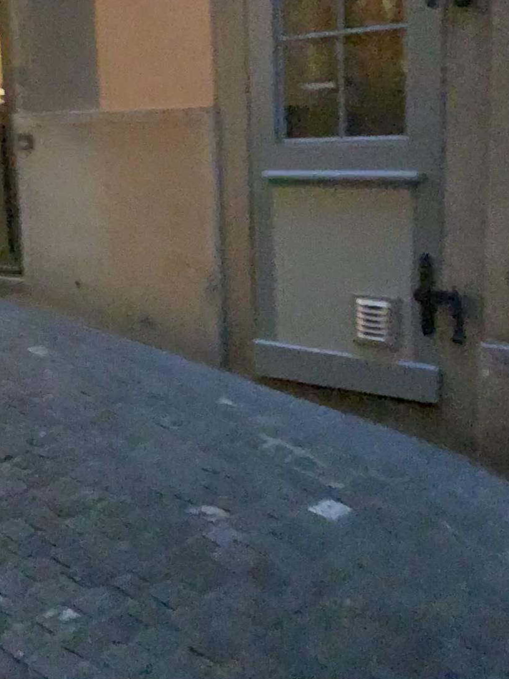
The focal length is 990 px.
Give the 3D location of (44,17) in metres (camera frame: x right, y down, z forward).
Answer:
(-1.00, -1.53, 4.68)

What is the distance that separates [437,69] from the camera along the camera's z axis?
133 inches

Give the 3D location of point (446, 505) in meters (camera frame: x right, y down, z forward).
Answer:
(0.62, 0.53, 3.20)

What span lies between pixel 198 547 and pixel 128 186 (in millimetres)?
2093

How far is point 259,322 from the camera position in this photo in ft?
13.5

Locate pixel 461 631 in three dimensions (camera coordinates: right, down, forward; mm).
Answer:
(518, 731, 2503)

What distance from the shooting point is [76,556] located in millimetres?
2778

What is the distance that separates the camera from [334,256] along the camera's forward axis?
3.79 meters

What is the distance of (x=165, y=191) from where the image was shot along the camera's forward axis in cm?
430

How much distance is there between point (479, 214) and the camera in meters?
3.37

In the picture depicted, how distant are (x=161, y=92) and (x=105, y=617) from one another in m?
2.49

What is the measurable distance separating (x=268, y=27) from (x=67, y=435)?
1745 mm

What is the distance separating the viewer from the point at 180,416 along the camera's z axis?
3.78 m

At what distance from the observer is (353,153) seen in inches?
144

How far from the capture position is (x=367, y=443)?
11.9ft

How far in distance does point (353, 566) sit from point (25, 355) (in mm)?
2060
